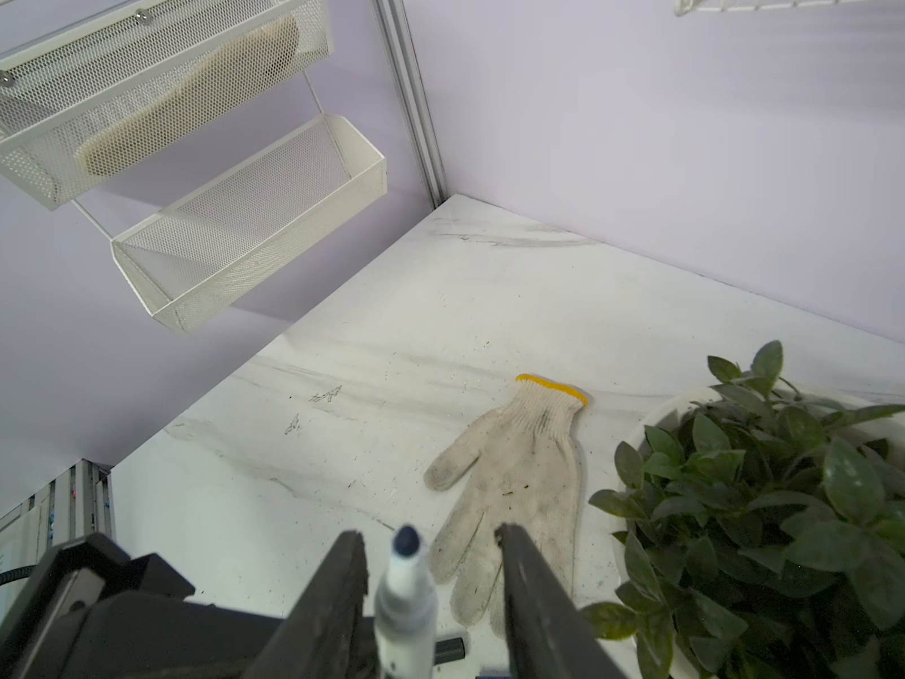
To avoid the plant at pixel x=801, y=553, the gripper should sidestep left.
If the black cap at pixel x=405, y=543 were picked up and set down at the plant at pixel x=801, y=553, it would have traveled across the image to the right.
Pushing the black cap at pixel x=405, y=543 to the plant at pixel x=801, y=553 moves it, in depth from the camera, farther
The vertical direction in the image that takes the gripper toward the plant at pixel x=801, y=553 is down.
